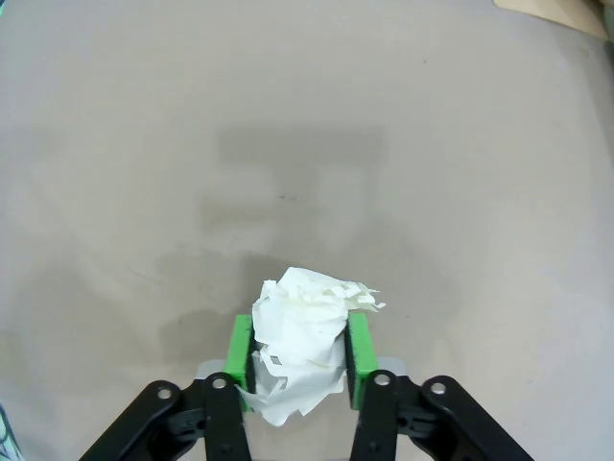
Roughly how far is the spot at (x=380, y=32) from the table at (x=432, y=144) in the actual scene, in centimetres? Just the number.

6.4

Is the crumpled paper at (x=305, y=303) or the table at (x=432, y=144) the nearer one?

crumpled paper

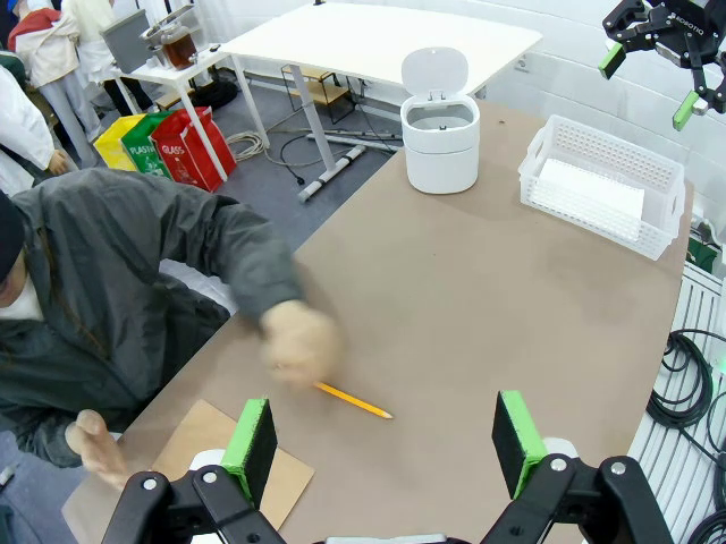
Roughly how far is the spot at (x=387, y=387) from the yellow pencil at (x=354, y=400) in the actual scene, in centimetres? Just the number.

4.7

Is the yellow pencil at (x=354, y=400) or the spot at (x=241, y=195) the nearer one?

yellow pencil at (x=354, y=400)

